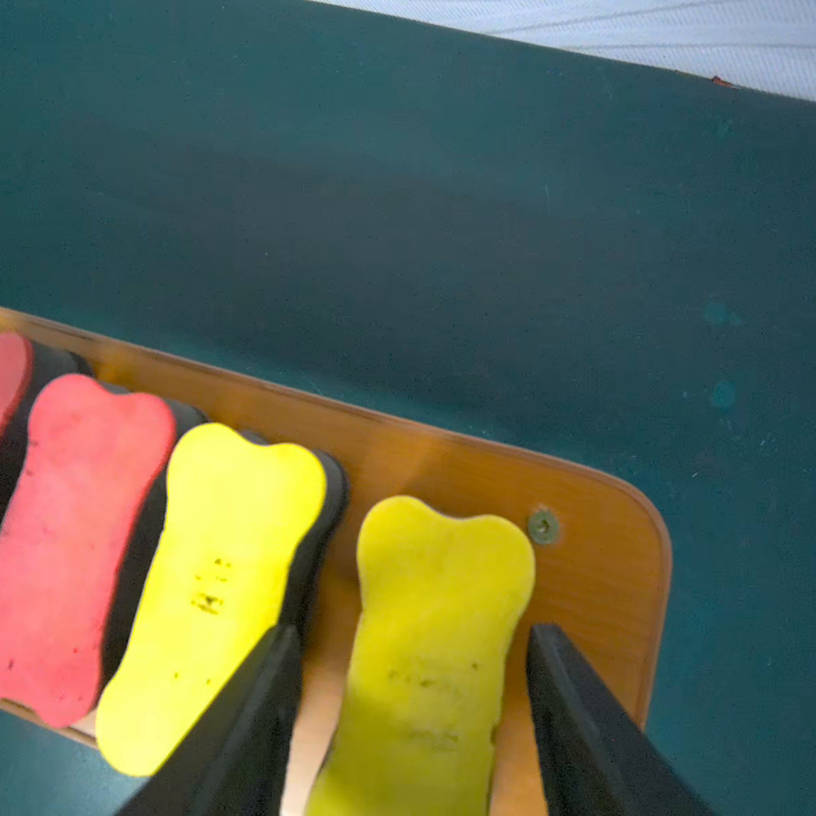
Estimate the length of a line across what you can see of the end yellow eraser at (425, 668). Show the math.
Real span: about 3.0 cm
Edges: (352, 655), (504, 684)
Apparent span = sqrt((504 - 352)^2 + (684 - 655)^2) = 155 px
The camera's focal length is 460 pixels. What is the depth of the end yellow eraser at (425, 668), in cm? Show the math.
Depth = focal length * real span / apparent span = 460 * 3.0 / 155 = 8.9 cm
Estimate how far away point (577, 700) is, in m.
0.072
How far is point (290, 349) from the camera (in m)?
0.289
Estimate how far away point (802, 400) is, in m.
0.249
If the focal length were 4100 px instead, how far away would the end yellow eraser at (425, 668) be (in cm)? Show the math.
Depth = focal length * real span / apparent span = 4100 * 3.0 / 155 = 79.4 cm
